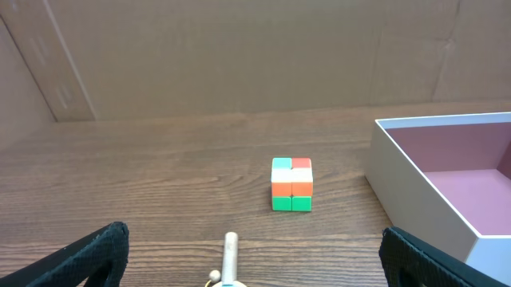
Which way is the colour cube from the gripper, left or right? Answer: Right.
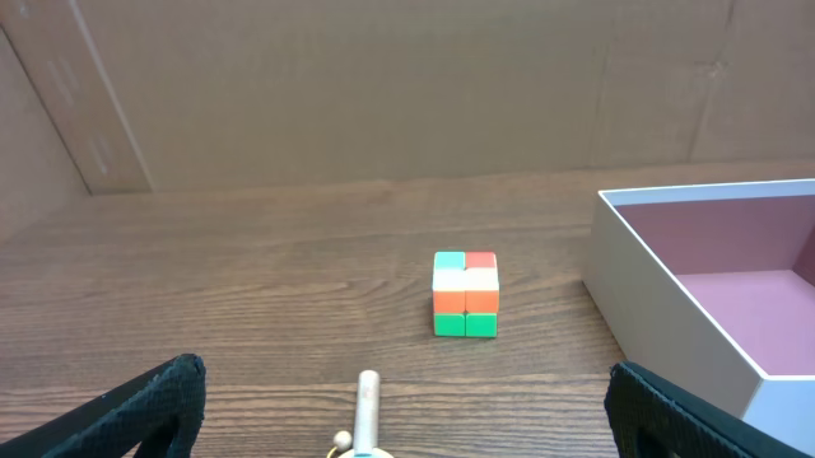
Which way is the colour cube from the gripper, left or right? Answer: Right.
